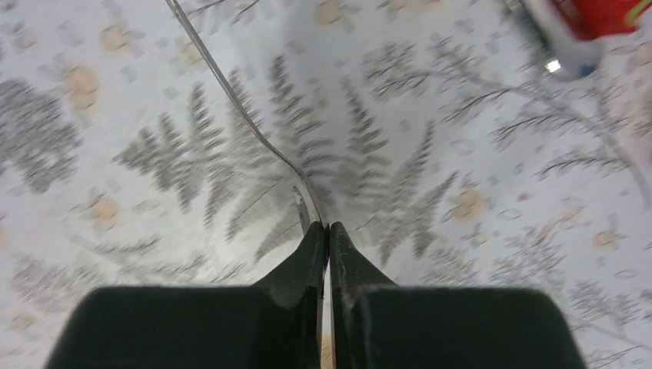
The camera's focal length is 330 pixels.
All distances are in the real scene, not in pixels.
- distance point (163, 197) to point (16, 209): 7.3 cm
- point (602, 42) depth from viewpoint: 13.7 cm
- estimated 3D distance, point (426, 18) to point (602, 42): 7.5 cm
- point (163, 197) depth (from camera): 16.0 cm
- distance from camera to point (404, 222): 16.7 cm
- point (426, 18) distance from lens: 13.4 cm
